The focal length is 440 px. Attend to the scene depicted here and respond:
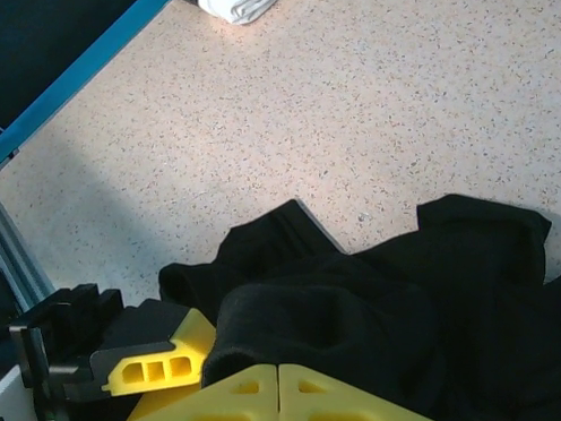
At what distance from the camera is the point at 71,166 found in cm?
57.5

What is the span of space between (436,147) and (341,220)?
0.113m

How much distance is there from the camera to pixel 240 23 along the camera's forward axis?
57.2 cm

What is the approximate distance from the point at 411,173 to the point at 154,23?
17.73 inches

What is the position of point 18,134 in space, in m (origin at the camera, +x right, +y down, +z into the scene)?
(-0.396, -0.115, 0.661)

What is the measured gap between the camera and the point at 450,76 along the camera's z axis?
45.1 centimetres

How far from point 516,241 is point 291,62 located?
1.073 feet

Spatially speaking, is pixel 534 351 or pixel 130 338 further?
pixel 534 351

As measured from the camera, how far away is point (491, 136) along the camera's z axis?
411 millimetres

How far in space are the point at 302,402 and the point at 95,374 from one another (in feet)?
0.533

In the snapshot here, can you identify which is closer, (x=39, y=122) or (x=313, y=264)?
(x=313, y=264)

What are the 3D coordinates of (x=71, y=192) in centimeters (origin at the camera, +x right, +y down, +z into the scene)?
(-26.5, -2.2, 55.5)

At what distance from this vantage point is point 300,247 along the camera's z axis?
414mm

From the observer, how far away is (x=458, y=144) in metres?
0.418

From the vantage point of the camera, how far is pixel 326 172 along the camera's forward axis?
450mm

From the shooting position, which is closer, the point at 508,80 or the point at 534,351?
the point at 534,351

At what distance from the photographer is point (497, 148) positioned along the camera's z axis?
0.404 metres
